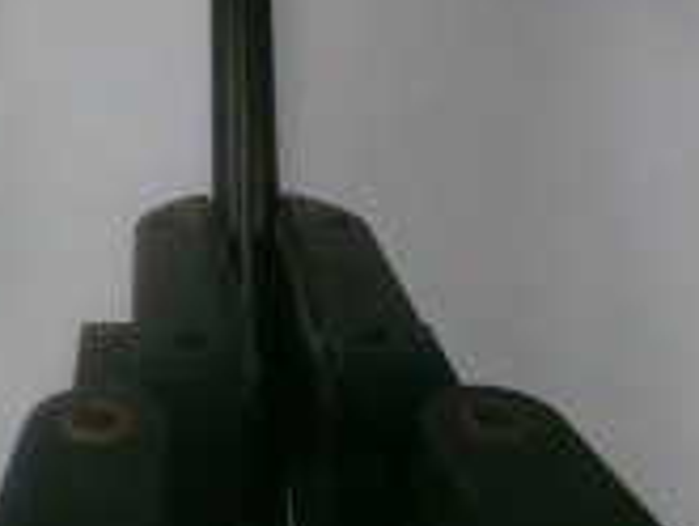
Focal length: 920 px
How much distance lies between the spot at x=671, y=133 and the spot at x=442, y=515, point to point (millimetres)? 151 millimeters
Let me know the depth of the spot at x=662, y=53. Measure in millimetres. 208 millimeters
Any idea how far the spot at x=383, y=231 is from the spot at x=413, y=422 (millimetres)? 101 millimeters
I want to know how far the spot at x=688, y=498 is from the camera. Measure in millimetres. 185 millimeters
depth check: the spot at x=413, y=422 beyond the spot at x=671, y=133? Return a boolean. False
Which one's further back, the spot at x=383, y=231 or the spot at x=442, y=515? The spot at x=383, y=231
